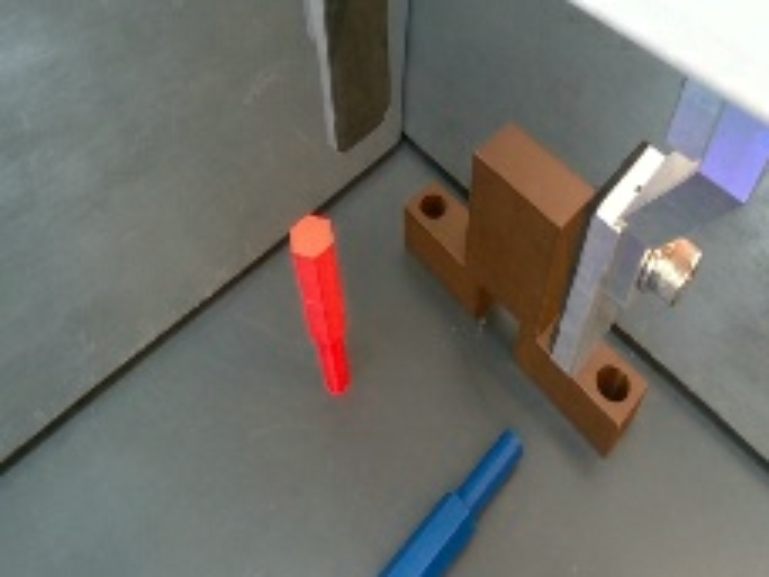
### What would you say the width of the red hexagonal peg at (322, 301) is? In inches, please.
0.8 in

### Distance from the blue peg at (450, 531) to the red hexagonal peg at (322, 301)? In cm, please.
11.1 cm

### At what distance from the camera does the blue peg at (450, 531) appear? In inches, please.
10.7 in

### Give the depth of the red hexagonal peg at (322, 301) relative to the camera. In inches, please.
10.8 in

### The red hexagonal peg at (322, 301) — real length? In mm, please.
96 mm

